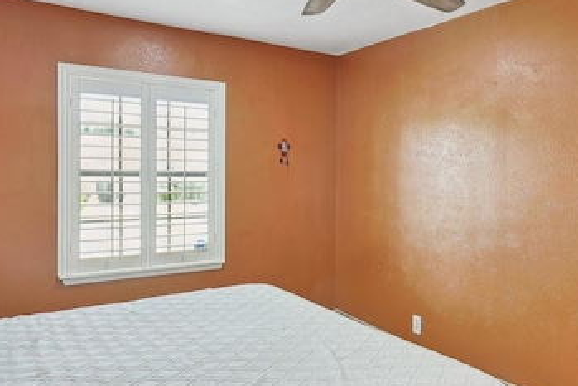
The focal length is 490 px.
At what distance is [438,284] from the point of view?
3410 millimetres

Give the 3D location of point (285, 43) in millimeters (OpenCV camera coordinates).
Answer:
(-6, -1234, 4086)

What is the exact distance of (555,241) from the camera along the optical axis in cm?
257

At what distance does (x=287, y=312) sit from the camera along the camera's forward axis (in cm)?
258

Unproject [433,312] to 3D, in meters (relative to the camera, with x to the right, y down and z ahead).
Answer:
(1.05, 0.86, 3.46)

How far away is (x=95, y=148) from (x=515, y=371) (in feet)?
10.0

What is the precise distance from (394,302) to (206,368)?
224cm

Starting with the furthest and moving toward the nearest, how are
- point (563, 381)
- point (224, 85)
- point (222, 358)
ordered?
point (224, 85), point (563, 381), point (222, 358)

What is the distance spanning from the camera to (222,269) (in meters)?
4.01

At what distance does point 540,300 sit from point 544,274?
16 centimetres

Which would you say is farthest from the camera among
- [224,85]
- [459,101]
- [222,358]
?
[224,85]

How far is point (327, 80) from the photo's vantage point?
441 centimetres

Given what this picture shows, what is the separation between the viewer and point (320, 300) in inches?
177

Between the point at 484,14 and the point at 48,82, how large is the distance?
2815 mm

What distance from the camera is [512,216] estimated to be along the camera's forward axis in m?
2.82

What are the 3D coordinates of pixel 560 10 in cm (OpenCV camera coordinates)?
(151, -101, 251)

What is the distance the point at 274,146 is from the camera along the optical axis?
4.18 metres

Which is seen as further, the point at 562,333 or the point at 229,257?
the point at 229,257

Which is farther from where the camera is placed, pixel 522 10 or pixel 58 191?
pixel 58 191

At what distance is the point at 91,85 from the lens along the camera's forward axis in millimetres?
3507

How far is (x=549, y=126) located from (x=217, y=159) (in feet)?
7.93

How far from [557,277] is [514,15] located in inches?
61.6

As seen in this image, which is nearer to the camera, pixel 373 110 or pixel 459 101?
pixel 459 101
